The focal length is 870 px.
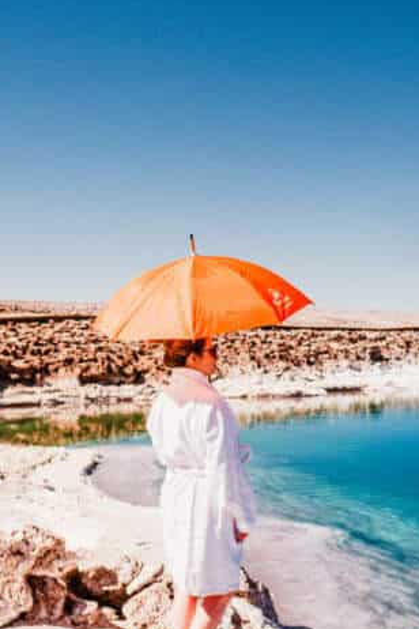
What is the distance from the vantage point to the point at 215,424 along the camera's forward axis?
184 inches

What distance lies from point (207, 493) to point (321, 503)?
9.36 meters

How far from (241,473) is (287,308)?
108 cm

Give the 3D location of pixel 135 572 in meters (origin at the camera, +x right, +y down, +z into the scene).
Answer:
(-0.50, 1.75, 5.89)

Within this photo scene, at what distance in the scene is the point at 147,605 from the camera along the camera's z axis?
18.5 ft

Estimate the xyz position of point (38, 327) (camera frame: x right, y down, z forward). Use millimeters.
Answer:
(-7815, 663, 40887)

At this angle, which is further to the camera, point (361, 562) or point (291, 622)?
point (361, 562)

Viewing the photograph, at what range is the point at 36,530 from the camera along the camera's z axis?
5.96m

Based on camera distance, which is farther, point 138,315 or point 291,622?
point 291,622

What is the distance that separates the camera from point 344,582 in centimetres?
902

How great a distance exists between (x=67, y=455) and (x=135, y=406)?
11100 millimetres

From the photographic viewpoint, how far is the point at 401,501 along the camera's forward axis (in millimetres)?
13960

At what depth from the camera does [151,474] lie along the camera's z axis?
14.5 metres

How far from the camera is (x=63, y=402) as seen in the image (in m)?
26.3

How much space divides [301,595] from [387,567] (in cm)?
182

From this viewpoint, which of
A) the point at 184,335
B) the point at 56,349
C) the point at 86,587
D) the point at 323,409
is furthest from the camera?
the point at 56,349

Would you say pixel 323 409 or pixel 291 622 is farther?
pixel 323 409

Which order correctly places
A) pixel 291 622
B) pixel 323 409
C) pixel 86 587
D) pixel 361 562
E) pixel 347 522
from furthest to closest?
pixel 323 409
pixel 347 522
pixel 361 562
pixel 291 622
pixel 86 587

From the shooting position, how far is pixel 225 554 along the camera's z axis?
15.6ft

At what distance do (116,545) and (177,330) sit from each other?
2.24m

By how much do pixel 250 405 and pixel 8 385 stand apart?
303 inches

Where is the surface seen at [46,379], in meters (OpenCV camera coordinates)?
(-5.36, 2.20, 29.39)

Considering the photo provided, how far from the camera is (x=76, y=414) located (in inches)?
926
